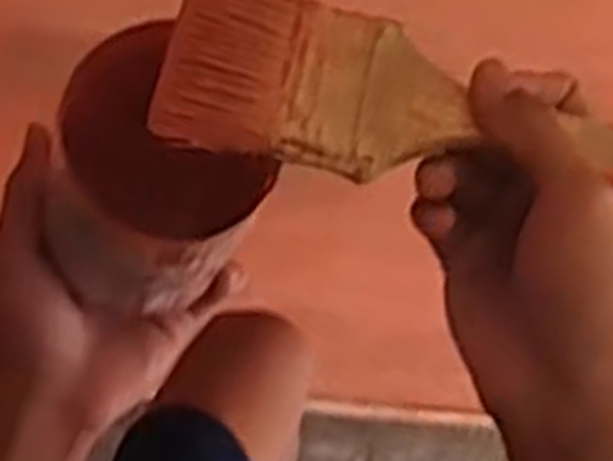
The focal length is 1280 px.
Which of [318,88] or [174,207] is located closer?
[318,88]

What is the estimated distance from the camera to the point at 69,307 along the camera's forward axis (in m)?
0.55

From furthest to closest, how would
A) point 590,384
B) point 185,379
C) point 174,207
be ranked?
point 185,379
point 174,207
point 590,384

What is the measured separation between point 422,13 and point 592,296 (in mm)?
562

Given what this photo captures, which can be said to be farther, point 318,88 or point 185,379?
point 185,379

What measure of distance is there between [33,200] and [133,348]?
8.2 cm

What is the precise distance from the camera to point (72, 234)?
560 millimetres

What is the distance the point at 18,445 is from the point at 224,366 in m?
0.44

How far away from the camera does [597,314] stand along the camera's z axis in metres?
0.42

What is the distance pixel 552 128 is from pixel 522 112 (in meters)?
0.01

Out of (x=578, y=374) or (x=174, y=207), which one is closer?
(x=578, y=374)

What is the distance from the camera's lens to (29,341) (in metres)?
0.55

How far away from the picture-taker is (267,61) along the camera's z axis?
0.44 metres

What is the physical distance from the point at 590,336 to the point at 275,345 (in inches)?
22.65

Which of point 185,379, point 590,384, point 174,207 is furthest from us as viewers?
point 185,379

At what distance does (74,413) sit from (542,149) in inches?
9.59

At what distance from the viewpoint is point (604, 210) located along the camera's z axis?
0.42 metres

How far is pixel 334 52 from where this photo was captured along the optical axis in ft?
1.47

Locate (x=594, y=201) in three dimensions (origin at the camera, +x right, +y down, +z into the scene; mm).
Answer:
(94, -10, 425)

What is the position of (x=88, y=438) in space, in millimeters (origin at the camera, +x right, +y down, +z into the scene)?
(-95, 90, 557)

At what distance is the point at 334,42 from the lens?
0.45m

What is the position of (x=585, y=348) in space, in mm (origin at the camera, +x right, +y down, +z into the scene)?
(92, 39, 428)

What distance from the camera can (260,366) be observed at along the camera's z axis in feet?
3.22
